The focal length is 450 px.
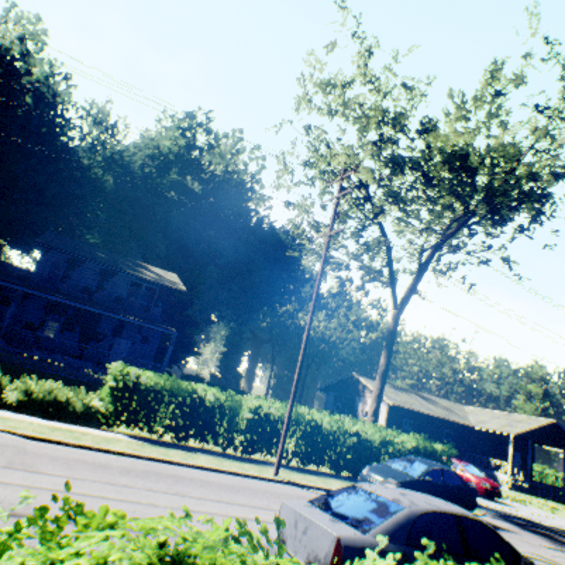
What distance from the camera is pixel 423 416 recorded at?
142 feet

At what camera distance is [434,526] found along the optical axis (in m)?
6.54

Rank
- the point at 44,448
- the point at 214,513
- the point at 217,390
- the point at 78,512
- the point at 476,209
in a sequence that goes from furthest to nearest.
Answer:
the point at 476,209
the point at 217,390
the point at 44,448
the point at 214,513
the point at 78,512

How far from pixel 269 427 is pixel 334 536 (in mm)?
13765

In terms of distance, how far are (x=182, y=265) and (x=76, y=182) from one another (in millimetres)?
15614

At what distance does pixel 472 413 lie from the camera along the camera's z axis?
4862 centimetres

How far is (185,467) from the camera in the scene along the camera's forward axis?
46.3ft

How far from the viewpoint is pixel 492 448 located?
46.7 meters

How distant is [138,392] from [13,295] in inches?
816

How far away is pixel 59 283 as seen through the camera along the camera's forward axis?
110ft

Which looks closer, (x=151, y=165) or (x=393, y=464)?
(x=393, y=464)

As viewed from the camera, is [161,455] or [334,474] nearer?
[161,455]

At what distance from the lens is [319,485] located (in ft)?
53.2

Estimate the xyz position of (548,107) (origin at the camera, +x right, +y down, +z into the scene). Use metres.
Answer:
(11.80, -7.76, 19.05)

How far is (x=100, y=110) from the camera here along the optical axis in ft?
195

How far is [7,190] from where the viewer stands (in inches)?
1723

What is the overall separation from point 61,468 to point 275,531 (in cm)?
577

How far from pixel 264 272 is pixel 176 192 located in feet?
51.2

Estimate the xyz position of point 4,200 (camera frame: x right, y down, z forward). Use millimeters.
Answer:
(-30251, -9111, 49103)

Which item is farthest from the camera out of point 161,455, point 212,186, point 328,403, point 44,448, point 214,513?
point 212,186

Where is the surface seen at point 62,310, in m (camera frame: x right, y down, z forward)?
(-16.02, 1.89, 33.60)

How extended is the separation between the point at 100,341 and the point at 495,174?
29.0 m
